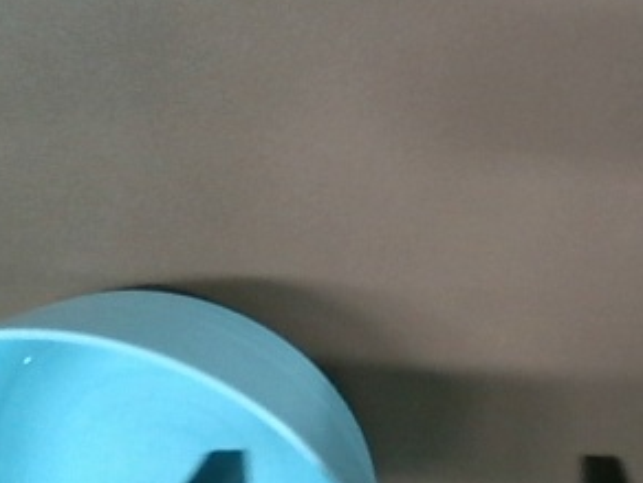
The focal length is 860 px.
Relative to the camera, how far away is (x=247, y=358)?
165mm

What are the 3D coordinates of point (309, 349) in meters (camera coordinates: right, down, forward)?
(-0.002, 0.023, 0.192)

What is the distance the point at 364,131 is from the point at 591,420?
0.262ft

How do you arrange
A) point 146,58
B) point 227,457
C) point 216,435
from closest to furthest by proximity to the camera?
point 227,457 < point 146,58 < point 216,435

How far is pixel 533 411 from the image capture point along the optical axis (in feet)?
0.61

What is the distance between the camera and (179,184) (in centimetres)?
18.6

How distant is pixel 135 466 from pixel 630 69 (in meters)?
0.14

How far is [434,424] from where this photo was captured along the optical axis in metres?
0.19

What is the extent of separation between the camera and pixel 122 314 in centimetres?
17.0

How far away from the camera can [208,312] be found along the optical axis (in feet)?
0.60

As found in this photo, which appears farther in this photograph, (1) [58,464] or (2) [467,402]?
(1) [58,464]

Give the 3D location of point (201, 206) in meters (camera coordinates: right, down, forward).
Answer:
(-0.024, -0.008, 0.186)

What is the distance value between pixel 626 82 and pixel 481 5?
0.106 ft

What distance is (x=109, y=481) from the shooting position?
0.689 ft

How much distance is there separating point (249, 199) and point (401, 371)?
0.05 meters

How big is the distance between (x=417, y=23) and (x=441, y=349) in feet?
0.23

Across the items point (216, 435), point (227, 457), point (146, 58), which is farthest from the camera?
point (216, 435)

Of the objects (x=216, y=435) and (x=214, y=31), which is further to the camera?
(x=216, y=435)

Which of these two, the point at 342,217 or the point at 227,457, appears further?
the point at 342,217

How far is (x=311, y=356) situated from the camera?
192 mm

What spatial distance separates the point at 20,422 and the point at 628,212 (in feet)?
0.46

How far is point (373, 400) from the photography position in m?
0.19

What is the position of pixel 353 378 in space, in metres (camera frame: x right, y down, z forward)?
(0.008, 0.030, 0.192)
